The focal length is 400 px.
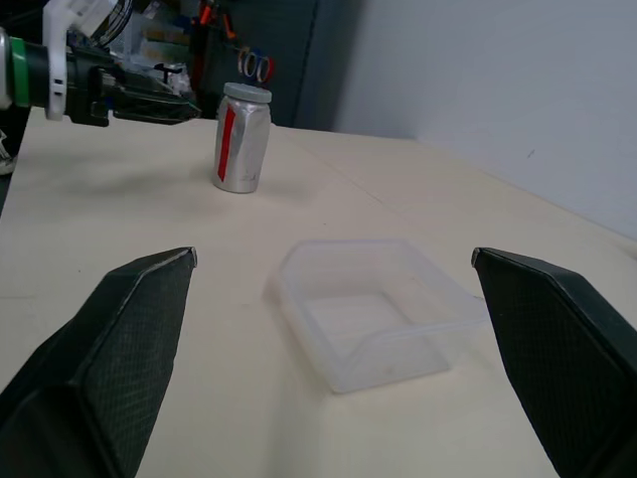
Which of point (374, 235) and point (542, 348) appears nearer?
point (542, 348)

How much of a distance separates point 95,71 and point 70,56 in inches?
0.77

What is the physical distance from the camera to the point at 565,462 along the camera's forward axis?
6.7cm

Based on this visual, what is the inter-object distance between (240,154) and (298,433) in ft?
1.00

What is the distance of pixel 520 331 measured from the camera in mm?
81

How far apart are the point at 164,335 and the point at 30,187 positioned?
1.230ft

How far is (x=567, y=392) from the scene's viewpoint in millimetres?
67

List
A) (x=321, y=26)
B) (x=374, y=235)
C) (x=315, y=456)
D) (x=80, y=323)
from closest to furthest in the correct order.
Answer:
(x=80, y=323)
(x=315, y=456)
(x=374, y=235)
(x=321, y=26)

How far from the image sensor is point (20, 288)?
0.816ft

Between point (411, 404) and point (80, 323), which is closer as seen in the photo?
point (80, 323)

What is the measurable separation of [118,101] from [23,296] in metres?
0.17

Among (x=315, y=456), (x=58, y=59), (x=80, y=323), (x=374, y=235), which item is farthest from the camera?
(x=374, y=235)

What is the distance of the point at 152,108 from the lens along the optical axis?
34.2 centimetres

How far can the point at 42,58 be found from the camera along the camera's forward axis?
0.979ft

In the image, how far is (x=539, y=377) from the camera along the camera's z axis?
7.4 cm

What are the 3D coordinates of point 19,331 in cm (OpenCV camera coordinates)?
(-16.9, 5.2, 22.0)

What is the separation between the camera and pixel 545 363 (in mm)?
73

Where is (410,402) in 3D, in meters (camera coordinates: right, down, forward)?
(0.055, 0.099, 0.240)

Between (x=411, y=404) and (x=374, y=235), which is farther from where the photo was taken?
(x=374, y=235)

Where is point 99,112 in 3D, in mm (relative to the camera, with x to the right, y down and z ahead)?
(-182, -105, 324)

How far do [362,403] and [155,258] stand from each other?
186 millimetres

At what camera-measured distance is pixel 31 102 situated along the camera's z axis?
30.7 cm

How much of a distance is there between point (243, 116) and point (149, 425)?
379 mm
